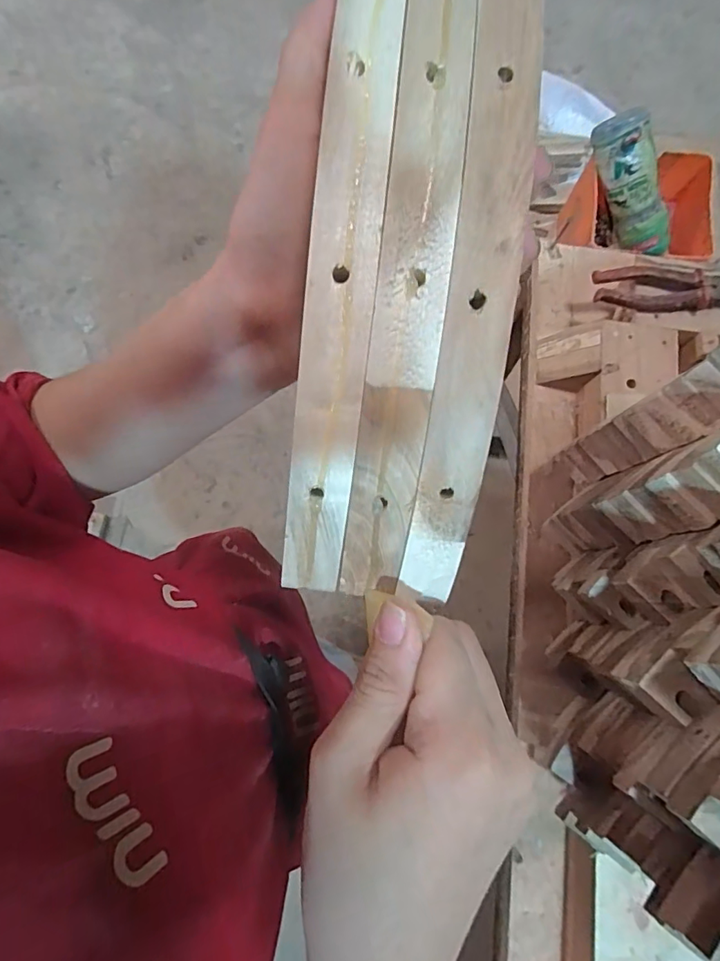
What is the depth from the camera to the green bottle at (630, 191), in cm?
62.8
